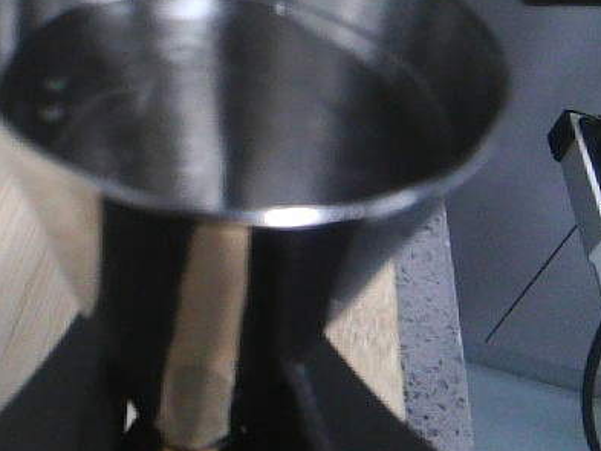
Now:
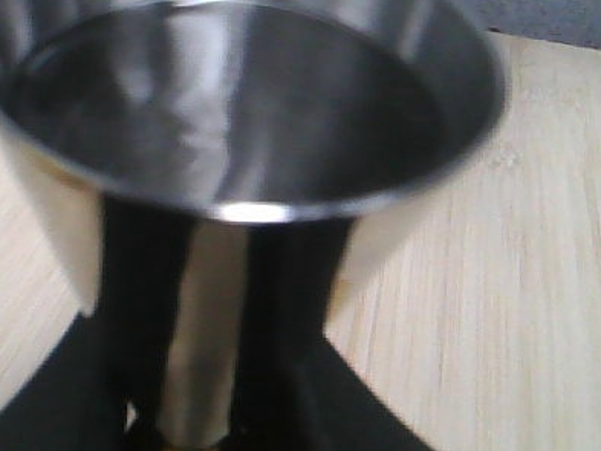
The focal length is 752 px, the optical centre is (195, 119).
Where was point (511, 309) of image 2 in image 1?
hidden
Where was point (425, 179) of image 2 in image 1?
on the gripper
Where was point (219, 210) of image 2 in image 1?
moved
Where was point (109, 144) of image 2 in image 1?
moved
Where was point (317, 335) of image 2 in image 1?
on the gripper
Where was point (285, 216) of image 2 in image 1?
moved
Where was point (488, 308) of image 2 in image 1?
hidden
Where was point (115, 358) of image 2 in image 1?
on the gripper
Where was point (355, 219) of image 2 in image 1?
on the gripper
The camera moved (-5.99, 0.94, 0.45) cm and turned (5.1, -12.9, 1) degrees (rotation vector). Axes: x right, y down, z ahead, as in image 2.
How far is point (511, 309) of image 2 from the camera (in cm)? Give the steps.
In image 1: hidden, so can't triangulate
Estimated depth ~ 19.8 cm
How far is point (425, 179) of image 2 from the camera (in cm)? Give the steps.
In image 1: it moves with the camera, so can't triangulate
Estimated depth ~ 6.2 cm
